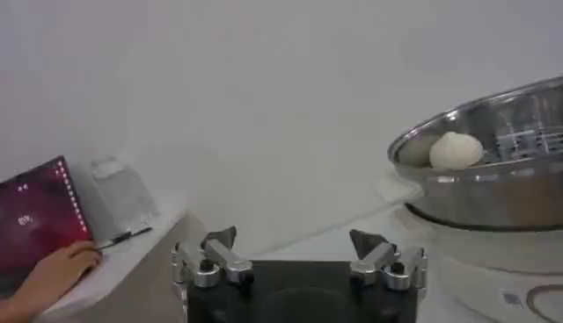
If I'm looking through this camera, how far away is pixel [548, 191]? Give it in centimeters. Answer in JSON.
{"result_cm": 25.4}

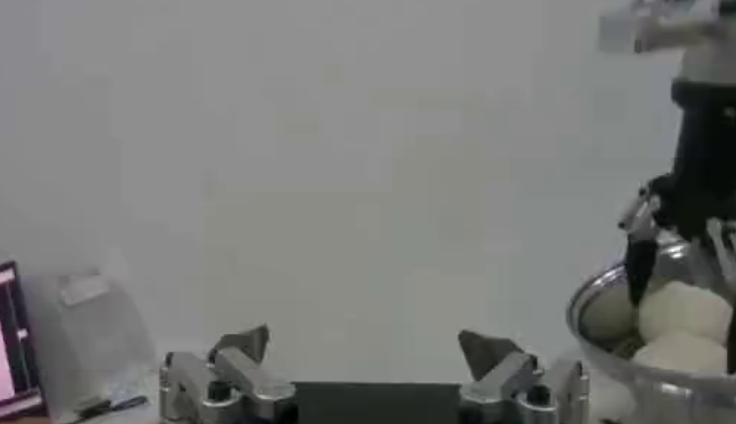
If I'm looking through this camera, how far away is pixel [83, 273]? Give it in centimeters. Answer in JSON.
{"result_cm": 73.2}

